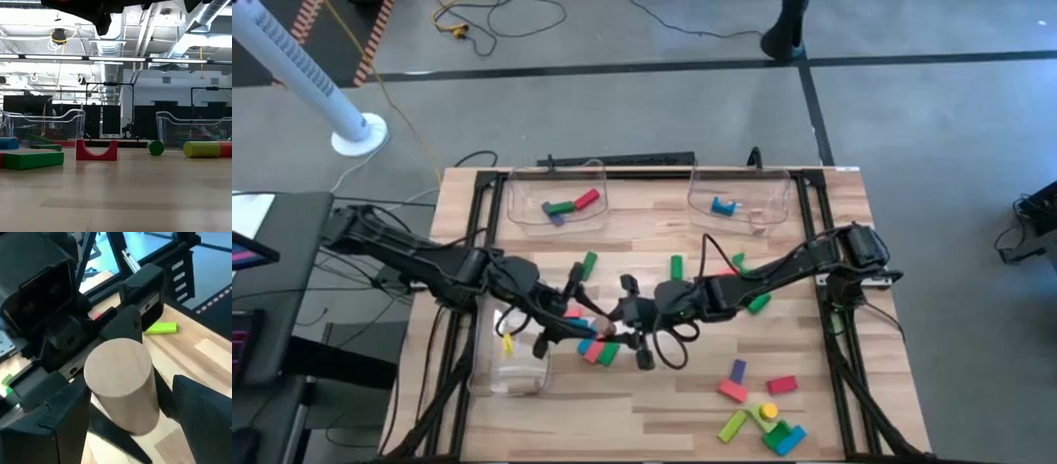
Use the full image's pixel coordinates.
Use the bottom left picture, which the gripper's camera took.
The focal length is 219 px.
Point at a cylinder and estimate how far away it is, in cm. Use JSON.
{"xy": [122, 386], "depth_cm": 8.8}
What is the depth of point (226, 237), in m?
2.35
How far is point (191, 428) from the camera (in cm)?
8.7
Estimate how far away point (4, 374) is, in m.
0.58
